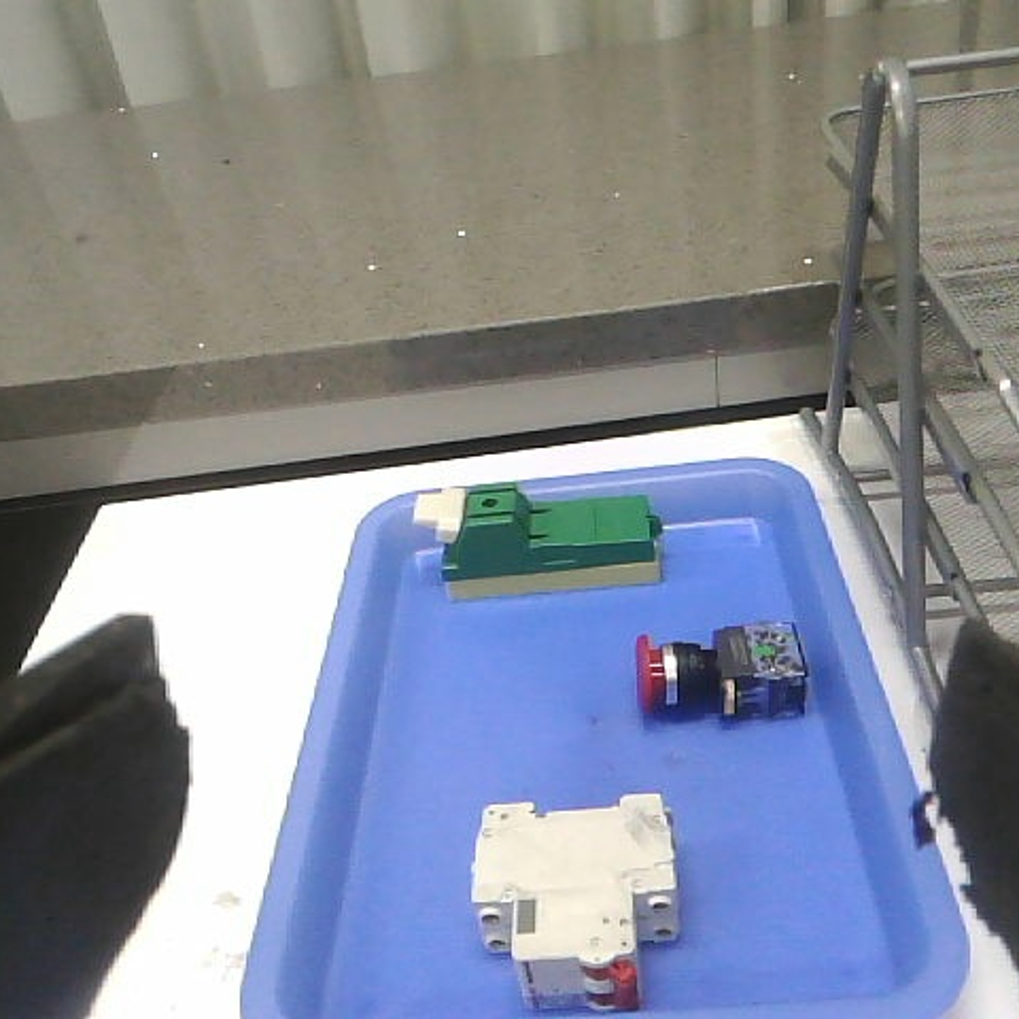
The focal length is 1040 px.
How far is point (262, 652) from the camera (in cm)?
56.1
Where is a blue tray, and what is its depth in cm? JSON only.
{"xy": [453, 705], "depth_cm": 51.0}
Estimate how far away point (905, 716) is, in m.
0.48
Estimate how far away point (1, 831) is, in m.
0.07
